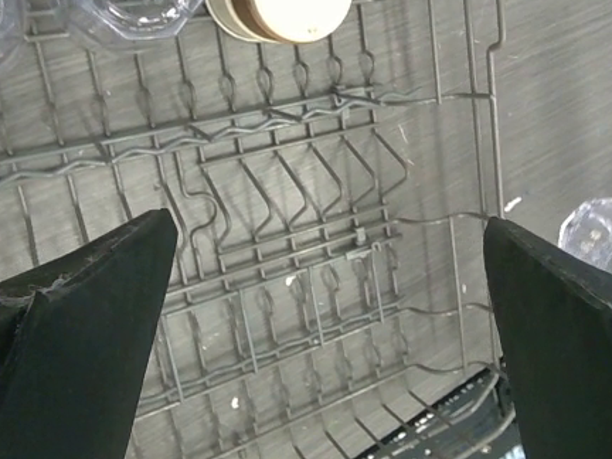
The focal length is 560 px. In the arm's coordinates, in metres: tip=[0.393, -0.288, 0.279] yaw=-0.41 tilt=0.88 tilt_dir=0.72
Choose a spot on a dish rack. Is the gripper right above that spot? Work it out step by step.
Dish rack: pixel (327, 172)
Where the gripper would land: (154, 142)
Offset right in the picture ≈ 0.134 m
Offset up in the picture ≈ -0.028 m
Picture right, in the arm's axes = (cos(yaw), sin(yaw)) = (cos(-0.41), sin(-0.41)) = (0.917, -0.399)
Picture up, in the arm's axes = (-sin(yaw), cos(yaw)) = (0.399, 0.917)
Move = offset right * picture right + offset up * picture up = 0.134 * (0.917, -0.399) + (-0.028) * (0.399, 0.917) = (0.112, -0.079) m
Goal = tip + move = (0.393, -0.288) + (0.112, -0.079) = (0.505, -0.367) m
Distance to move = sqrt(0.112^2 + (-0.079)^2) = 0.137 m
Lined up (within 0.02 m)? 0.137 >= 0.02, so no
